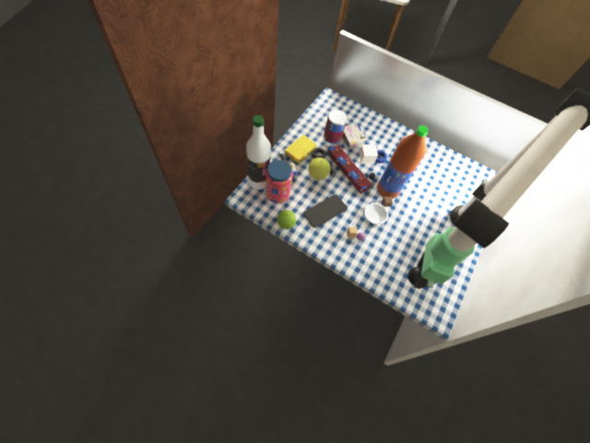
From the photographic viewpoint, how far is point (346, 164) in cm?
125.1

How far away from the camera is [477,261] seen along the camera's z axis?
1140 millimetres

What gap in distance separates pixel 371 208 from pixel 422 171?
292mm

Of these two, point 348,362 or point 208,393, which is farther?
point 348,362

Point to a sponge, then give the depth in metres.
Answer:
(300, 149), 1.274 metres

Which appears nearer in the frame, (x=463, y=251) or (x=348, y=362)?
(x=463, y=251)

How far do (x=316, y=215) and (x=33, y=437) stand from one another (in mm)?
1379

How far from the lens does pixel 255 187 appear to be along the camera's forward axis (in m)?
1.199

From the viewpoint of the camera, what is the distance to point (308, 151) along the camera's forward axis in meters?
1.272

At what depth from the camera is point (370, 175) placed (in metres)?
1.259

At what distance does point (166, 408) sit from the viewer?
4.527 ft

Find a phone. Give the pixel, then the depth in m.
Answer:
[324,210], 1.177 m

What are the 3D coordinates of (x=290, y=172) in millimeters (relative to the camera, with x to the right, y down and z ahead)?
(-13, -157, 1075)

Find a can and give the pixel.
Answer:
[335,126]

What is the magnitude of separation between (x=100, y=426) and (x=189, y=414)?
342 millimetres

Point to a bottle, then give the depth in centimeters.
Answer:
(403,163), 106.4 centimeters

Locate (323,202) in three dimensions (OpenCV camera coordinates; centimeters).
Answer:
(9.9, -6.7, 119.2)

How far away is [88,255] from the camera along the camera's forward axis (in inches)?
65.15

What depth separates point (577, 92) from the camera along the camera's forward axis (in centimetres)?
69.6

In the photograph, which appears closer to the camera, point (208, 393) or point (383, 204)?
point (383, 204)

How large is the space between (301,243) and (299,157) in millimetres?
338
